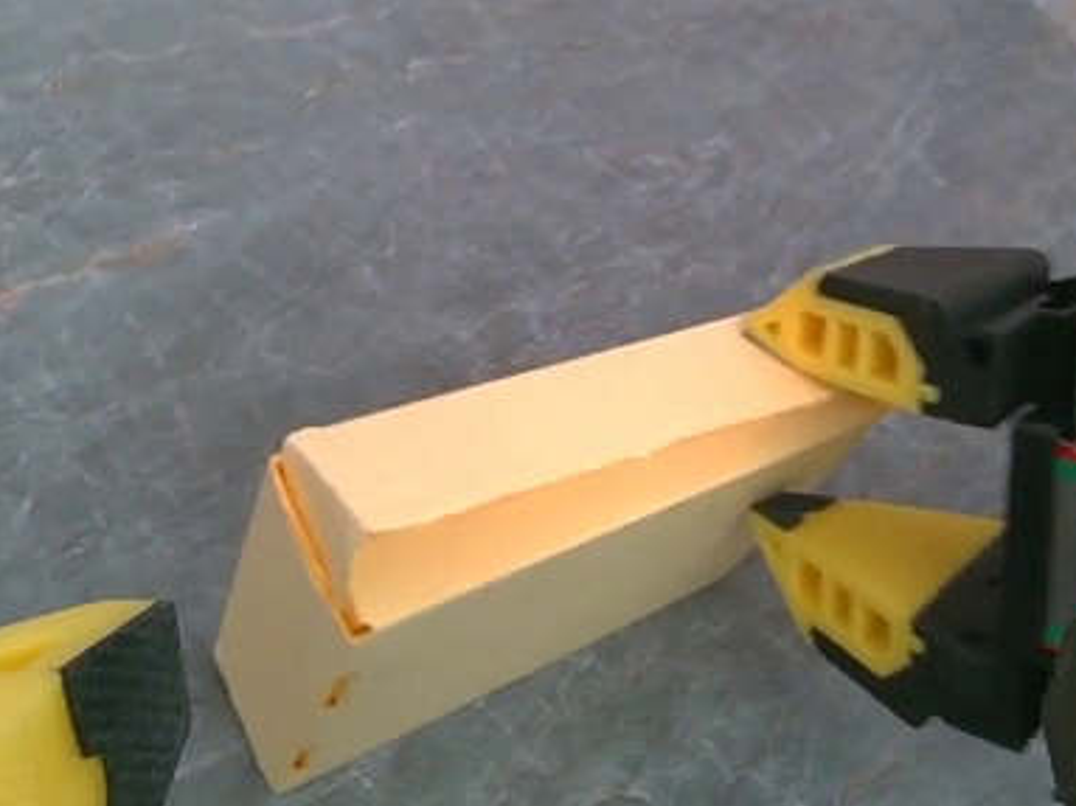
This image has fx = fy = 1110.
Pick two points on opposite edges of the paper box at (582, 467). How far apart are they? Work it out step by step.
Physical span ~ 15.6 cm
Edges: (216, 647), (786, 368)
Span in the image = sqrt((786 - 216)**2 + (647 - 368)**2) = 635 px
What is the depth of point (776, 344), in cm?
26.6
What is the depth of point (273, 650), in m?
0.243
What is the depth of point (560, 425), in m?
0.230
